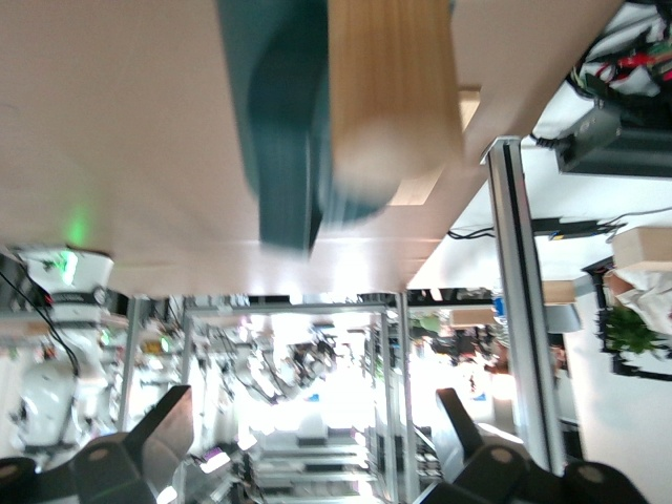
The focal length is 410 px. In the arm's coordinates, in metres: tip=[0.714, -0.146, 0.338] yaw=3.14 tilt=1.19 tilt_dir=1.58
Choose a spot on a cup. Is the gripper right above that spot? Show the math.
Cup: pixel (277, 126)
Going straight down, the gripper lands at: (306, 147)
Offset right in the picture ≈ -0.013 m
Offset up in the picture ≈ 0.004 m
Picture right, in the arm's axes = (cos(yaw), sin(yaw)) = (cos(3.14), sin(3.14)) = (-1.000, 0.002)
Picture up, in the arm's axes = (-sin(yaw), cos(yaw)) = (-0.002, -1.000)
Move = offset right · picture right + offset up · picture up = -0.013 · (-1.000, 0.002) + 0.004 · (-0.002, -1.000) = (0.013, -0.004) m
New position = tip + move = (0.714, -0.146) + (0.013, -0.004) = (0.727, -0.150) m
Distance to move = √(0.013² + (-0.004)²) = 0.014 m
Lined up (within 0.02 m)? 0.014 < 0.02, so yes
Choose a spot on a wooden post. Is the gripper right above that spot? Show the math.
Wooden post: pixel (394, 95)
Going straight down, the gripper lands at: (306, 147)
Offset right in the picture ≈ 0.029 m
Offset up in the picture ≈ 0.090 m
Picture right, in the arm's axes = (cos(yaw), sin(yaw)) = (cos(3.14), sin(3.14)) = (-1.000, 0.002)
Picture up, in the arm's axes = (-sin(yaw), cos(yaw)) = (-0.002, -1.000)
Move = offset right · picture right + offset up · picture up = 0.029 · (-1.000, 0.002) + 0.090 · (-0.002, -1.000) = (-0.029, -0.090) m
New position = tip + move = (0.714, -0.146) + (-0.029, -0.090) = (0.685, -0.236) m
Distance to move = √((-0.029)² + (-0.090)²) = 0.095 m
Lined up (within 0.02 m)? 0.095 ≥ 0.02, so no
